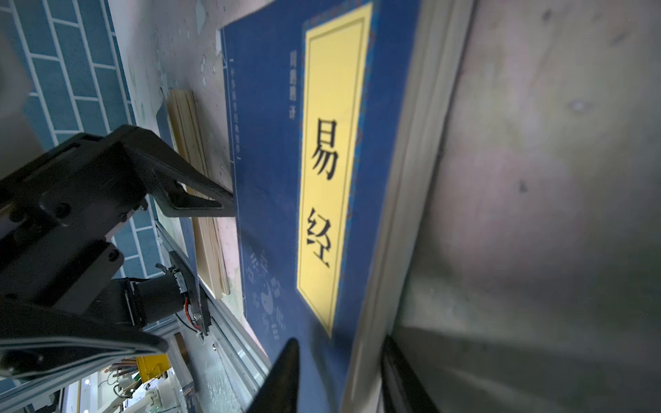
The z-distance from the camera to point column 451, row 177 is 6.5 centimetres.
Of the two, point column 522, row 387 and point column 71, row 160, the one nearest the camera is point column 522, row 387.
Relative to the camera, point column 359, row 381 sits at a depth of 6.7 centimetres.
